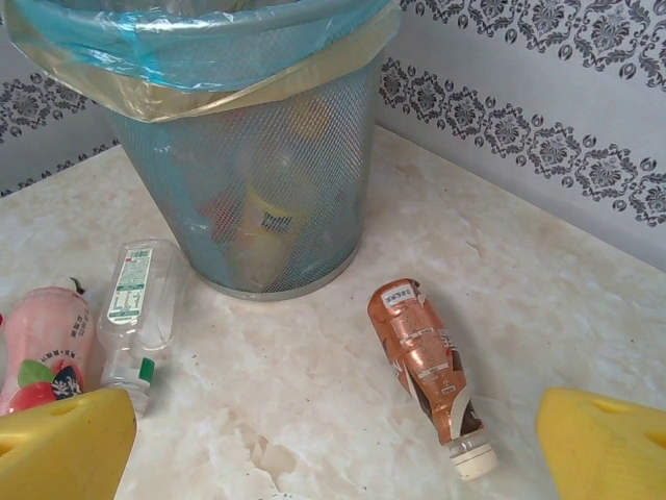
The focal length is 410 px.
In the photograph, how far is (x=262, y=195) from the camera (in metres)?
0.315

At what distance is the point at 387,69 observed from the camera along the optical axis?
0.576m

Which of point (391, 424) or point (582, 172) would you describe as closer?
point (391, 424)

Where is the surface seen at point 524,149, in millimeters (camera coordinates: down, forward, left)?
(-129, 499, -235)

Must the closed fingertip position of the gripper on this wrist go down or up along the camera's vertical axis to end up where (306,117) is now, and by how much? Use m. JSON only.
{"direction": "up", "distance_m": 0.127}

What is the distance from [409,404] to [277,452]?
11.9cm

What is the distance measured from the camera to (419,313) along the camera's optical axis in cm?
34.9

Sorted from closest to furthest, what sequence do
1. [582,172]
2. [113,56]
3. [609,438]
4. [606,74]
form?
[609,438] < [113,56] < [606,74] < [582,172]

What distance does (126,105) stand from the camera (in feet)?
0.804

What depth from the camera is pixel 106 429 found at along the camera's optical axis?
8.3 centimetres

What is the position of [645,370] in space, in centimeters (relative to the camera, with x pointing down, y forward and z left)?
(10.7, 37.4, -28.8)

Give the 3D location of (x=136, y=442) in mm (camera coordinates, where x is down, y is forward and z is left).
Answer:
(158, 342, 166)

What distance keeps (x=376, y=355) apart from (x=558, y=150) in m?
0.319

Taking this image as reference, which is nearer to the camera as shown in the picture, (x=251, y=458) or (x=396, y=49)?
(x=251, y=458)

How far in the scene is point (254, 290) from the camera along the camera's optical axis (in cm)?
41.4

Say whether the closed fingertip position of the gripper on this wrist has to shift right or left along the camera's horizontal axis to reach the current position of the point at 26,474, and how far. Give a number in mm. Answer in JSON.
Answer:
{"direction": "left", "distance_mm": 48}

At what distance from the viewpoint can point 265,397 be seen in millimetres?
365

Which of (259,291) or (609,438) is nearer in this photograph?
(609,438)

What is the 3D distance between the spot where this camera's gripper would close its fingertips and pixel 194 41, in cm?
20.4

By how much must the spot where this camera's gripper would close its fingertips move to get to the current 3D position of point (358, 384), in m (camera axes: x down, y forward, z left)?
(0.083, 0.278, -0.022)

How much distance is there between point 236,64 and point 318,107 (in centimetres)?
6.5

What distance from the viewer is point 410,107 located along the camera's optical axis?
23.04 inches

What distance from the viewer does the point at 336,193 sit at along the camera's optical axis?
352 mm

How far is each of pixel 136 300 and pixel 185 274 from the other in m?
0.070

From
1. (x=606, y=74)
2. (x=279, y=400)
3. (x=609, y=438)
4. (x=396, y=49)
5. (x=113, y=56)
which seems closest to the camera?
(x=609, y=438)

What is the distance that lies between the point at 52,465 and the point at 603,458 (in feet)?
0.316

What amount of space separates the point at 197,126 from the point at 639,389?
1.396 feet
